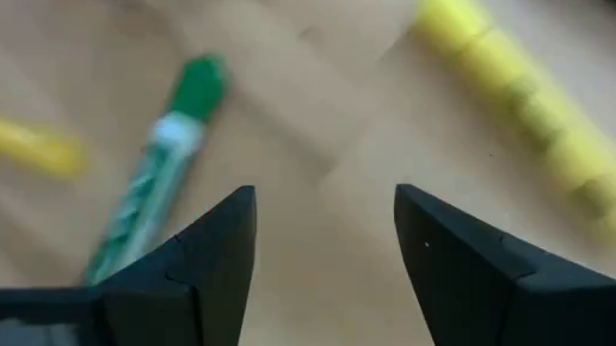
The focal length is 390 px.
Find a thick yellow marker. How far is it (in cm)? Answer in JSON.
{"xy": [537, 117], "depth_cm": 14.0}
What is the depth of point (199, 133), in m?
0.15
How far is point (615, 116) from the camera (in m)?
0.15
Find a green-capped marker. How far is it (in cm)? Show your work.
Location: (149, 201)
Edge pixels: (137, 165), (181, 185)
Apparent size = √((181 − 137)² + (185 − 165)²) = 48 px
Real size ≈ 1.8 cm
Depth = focal length × real size ÷ apparent size = 390 × 1.8 ÷ 48 = 14.6 cm
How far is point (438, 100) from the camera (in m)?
0.16
